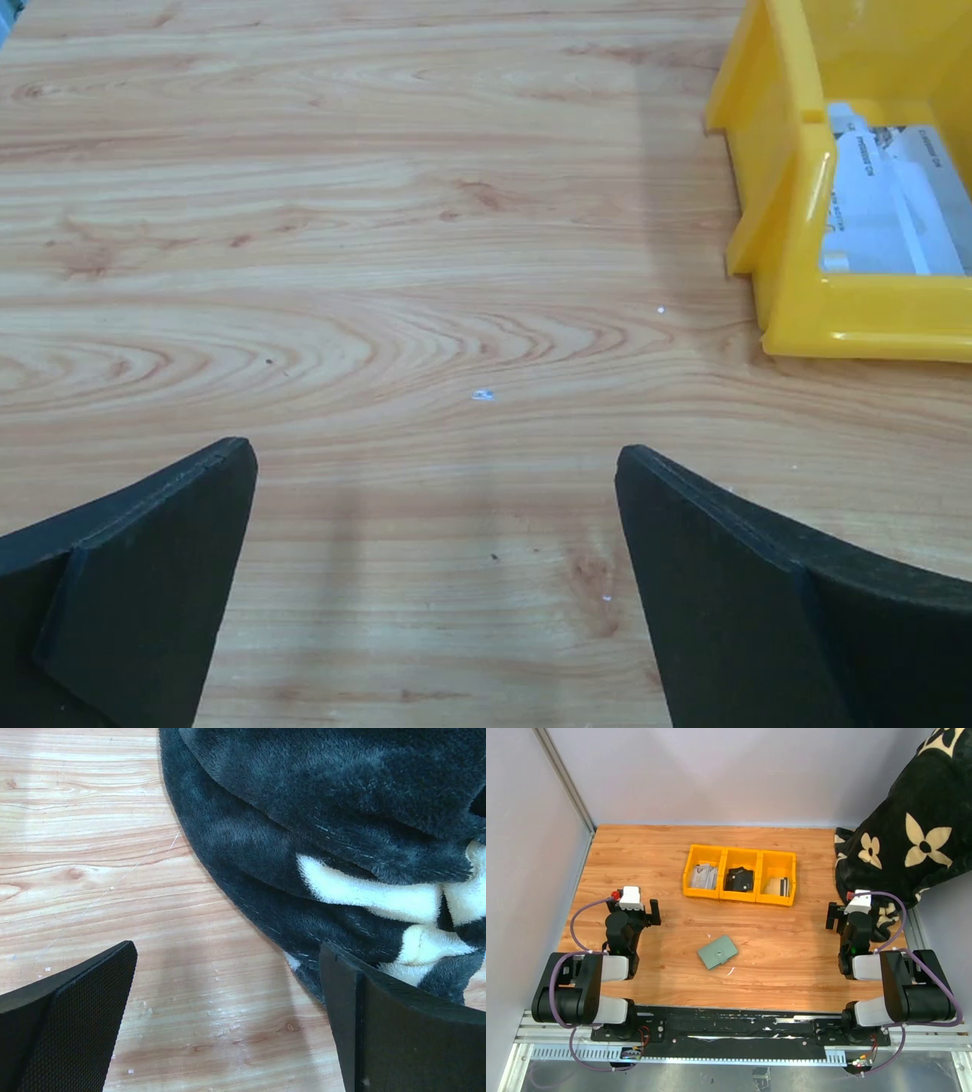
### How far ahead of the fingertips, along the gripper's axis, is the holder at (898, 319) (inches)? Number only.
2.8

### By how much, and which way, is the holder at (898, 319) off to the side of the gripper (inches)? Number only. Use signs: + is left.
-6.1

